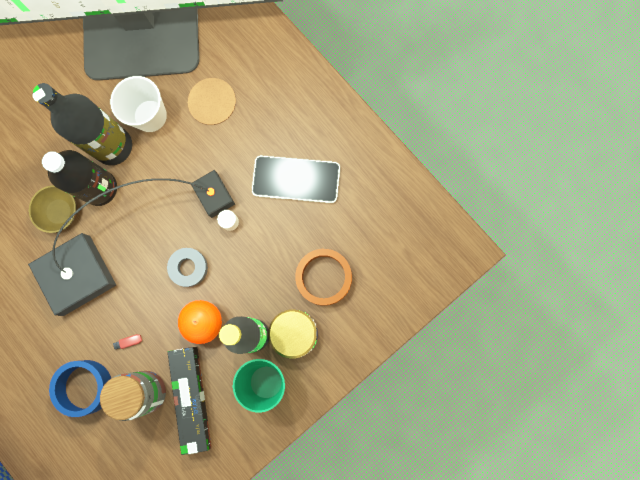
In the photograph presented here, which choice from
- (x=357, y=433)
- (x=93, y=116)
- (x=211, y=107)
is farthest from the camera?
(x=357, y=433)

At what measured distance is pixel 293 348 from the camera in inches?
50.25

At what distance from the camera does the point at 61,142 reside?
1388 millimetres

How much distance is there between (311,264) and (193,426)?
0.35 meters

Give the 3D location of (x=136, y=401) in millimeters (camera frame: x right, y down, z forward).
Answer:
(-293, 258, 1180)

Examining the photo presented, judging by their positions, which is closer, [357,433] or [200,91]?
[200,91]

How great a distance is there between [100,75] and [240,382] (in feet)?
2.08

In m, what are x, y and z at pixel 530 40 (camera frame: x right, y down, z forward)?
(0.633, -0.600, 2.223)

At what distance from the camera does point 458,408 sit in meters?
2.10

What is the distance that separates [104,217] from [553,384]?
1.36m

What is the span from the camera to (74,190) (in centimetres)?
123.0

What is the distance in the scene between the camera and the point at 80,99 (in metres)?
1.18

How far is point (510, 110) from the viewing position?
2198 millimetres

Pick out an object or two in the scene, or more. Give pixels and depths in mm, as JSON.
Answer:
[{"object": "cylinder", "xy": [228, 220], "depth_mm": 1312}, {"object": "can", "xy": [292, 333], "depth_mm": 1280}]

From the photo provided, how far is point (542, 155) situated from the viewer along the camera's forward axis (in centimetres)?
217.5

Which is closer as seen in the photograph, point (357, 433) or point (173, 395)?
point (173, 395)

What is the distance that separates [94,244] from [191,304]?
9.09 inches

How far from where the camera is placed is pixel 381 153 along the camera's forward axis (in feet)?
4.42
